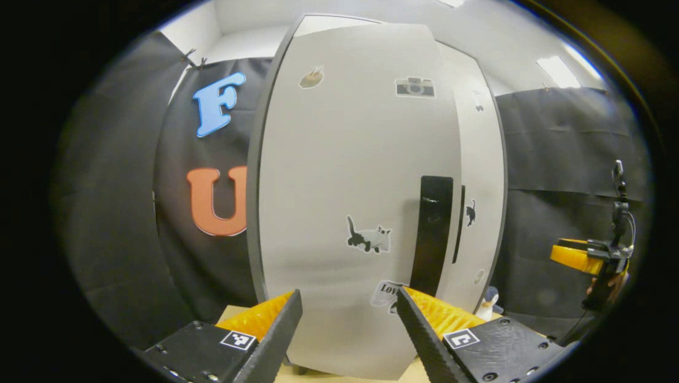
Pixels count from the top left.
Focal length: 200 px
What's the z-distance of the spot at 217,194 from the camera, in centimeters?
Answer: 72.7
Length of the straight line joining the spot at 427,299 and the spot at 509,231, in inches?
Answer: 42.3
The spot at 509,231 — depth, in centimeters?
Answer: 73.7
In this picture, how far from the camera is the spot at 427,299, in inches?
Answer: 4.1
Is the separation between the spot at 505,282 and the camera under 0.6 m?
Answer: No.
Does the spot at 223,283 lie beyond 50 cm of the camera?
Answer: Yes.
